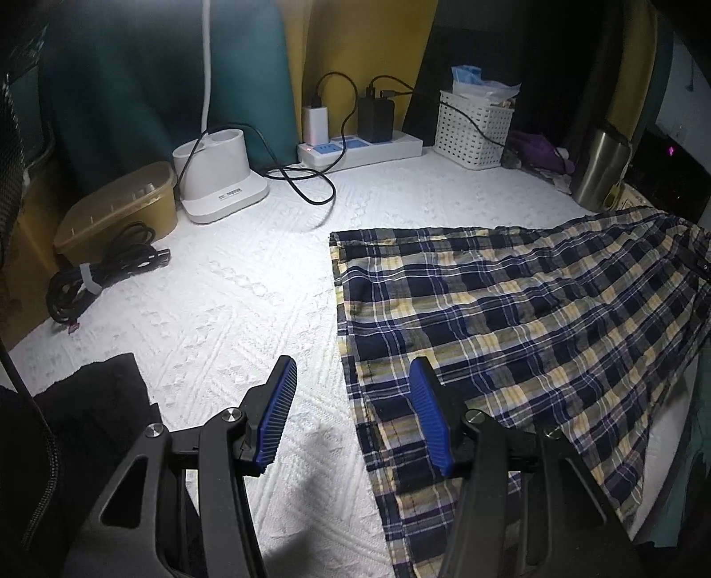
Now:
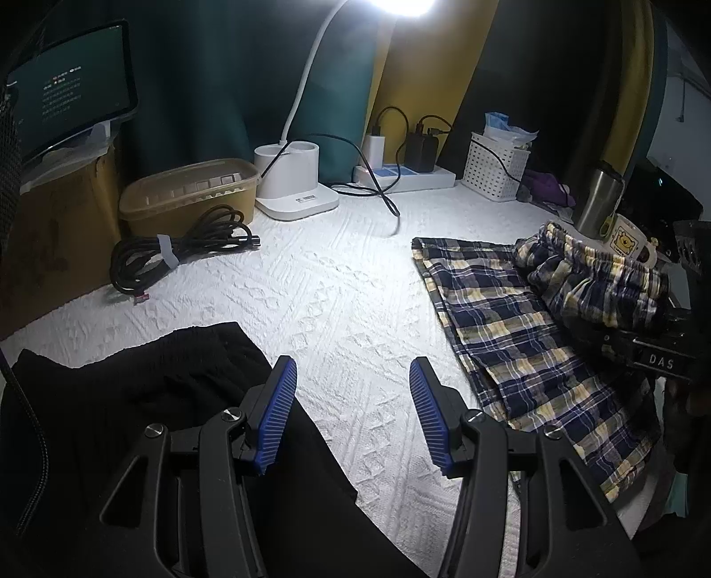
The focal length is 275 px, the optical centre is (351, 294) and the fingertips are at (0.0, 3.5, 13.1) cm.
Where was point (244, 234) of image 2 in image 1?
[152, 251]
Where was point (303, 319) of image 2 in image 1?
[186, 348]
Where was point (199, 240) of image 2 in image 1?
[114, 264]
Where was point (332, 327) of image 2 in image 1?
[210, 358]
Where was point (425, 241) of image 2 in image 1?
[344, 237]
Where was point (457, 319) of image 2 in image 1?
[361, 348]
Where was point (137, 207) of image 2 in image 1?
[66, 239]
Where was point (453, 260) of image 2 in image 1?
[384, 258]
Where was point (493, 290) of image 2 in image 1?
[431, 300]
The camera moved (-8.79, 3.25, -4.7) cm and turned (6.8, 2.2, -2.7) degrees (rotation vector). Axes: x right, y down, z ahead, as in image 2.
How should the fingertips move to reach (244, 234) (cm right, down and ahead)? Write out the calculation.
Same point in image 1: (152, 251)
Lens distortion: too large to triangulate
Depth ≈ 27.8 cm
Right of the camera ≈ -11.7 cm
Down from the camera ≈ -6.4 cm
Offset = (right, down, depth) − fingertips = (-11.7, -6.4, 27.8) − (0.0, 3.5, 13.1) = (-11.7, -9.9, 14.7) cm
Between the fingers? no
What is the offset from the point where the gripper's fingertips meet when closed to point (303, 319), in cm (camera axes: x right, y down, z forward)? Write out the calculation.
Same point in image 1: (186, 348)
Lens distortion: too large to triangulate
Depth ≈ 20.1 cm
Right of the camera = (x − centre x) × depth ÷ focal length = (303 − 351) × 20.1 ÷ 275 = -3.5 cm
Down from the camera = (y − centre y) × depth ÷ focal length = (319 − 294) × 20.1 ÷ 275 = 1.8 cm
Offset = (right, down, depth) − fingertips = (-3.5, 1.8, 20.1) − (0.0, 3.5, 13.1) = (-3.5, -1.7, 7.0) cm
Between the fingers? no
